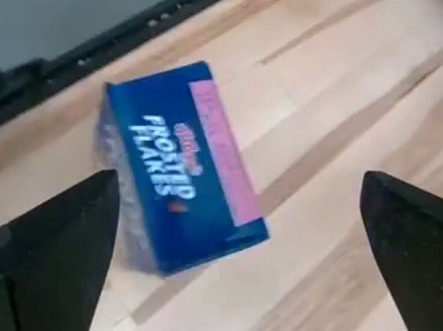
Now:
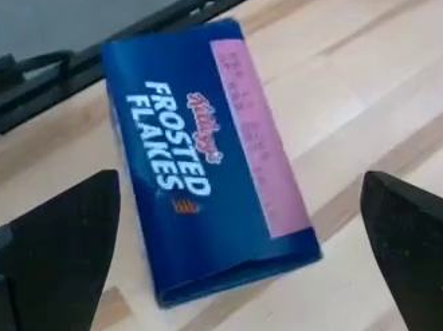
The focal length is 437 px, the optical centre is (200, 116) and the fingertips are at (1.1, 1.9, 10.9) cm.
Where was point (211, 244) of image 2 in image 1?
[194, 234]
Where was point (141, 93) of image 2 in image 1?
[141, 124]
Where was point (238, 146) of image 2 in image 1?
[211, 161]
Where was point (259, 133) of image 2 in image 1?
[227, 151]
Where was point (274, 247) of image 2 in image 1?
[236, 232]
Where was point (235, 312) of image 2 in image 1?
[194, 280]
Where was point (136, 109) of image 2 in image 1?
[137, 136]
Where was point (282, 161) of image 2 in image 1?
[242, 170]
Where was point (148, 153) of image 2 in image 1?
[147, 169]
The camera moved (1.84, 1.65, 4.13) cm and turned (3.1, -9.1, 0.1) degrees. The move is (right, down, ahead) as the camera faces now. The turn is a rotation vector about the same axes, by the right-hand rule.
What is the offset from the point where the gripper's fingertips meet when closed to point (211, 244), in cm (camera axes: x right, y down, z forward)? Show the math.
In image 1: (194, 234)
Lens distortion: small
Corrected for the turn = (194, 234) rotated by (-3.1, 9.1, -0.1) degrees = (265, 261)
Parallax in x = 265 - 211 = 54 px
Pixels from centre = 265 - 200 = 65 px
Depth = (focal length · move right - pixels from centre · move ahead) / parallax = (437 · 1.84 - 65 · 4.13) / 54 = (804.08 - 268.45) / 54 = 535.63 / 54 = 9.9 cm
Right of the camera = (x - centre x) · depth / focal length = (211 - 200) · 9.9 / 437 = 0.2 cm
Down from the camera = (y - centre y) · depth / focal length = (244 - 116) · 9.9 / 437 = 2.9 cm
Offset = (right, down, depth) - fingertips = (0.2, 2.9, 9.9) - (1.1, 1.9, 10.9) = (-0.9, 1.0, -1.0) cm
Between the fingers? yes
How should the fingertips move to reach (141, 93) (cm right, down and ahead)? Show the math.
In image 1: (141, 124)
Lens distortion: small
Corrected for the turn = (141, 124) rotated by (-3.1, 9.1, -0.1) degrees = (211, 148)
Parallax in x = 211 - 141 = 70 px
Pixels from centre = 211 - 200 = 11 px
Depth = (focal length · move right - pixels from centre · move ahead) / parallax = (437 · 1.84 - 11 · 4.13) / 70 = (804.08 - 45.43) / 70 = 758.65 / 70 = 10.8 cm
Right of the camera = (x - centre x) · depth / focal length = (141 - 200) · 10.8 / 437 = -1.5 cm
Down from the camera = (y - centre y) · depth / focal length = (93 - 116) · 10.8 / 437 = -0.6 cm
Offset = (right, down, depth) - fingertips = (-1.5, -0.6, 10.8) - (1.1, 1.9, 10.9) = (-2.6, -2.5, -0.1) cm
Between the fingers? no
